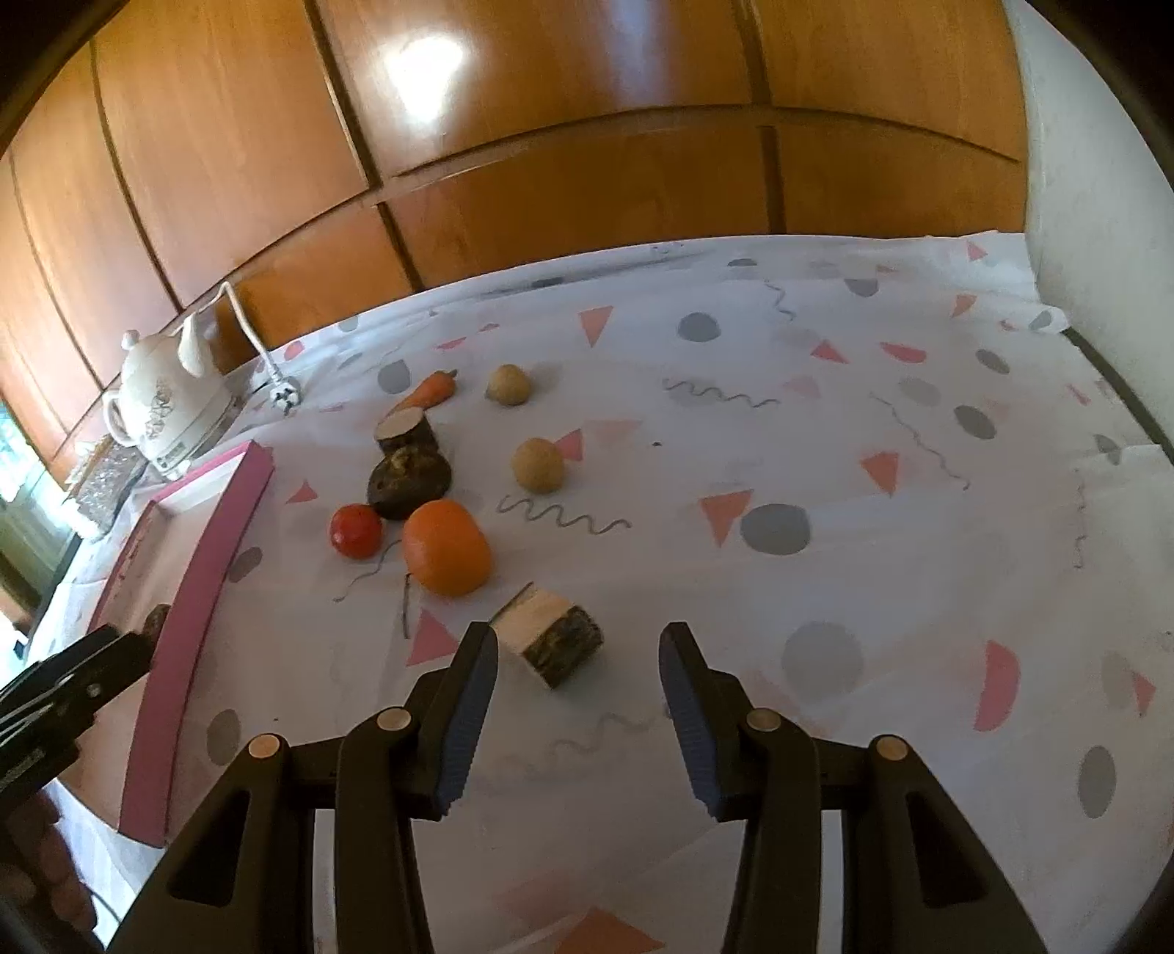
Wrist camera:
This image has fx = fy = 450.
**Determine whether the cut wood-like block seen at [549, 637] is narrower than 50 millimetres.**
Yes

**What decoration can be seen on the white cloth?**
Triangles, rounded spots and squiggly lines

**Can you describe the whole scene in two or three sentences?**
A surface covered with a white patterned cloth stands against brown wooden panels, with a black gripper in the foreground. Scattered on the left half are an orange fruit, a small red tomato-like item, a carrot-like item, two round tan objects, a dark brown lump and pieces of cut wood with bark. At the far left are a shallow box with pink sides, a white kettle with its plug lying nearby, and part of another black gripper-like tool held in a hand.

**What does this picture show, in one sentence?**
A black two-fingered gripper reaches over a cloth-covered surface with small food-like items, pieces of cut wood, a pink-edged box and a white kettle.

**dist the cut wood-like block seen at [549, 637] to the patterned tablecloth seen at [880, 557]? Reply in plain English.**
Roughly 132 millimetres.

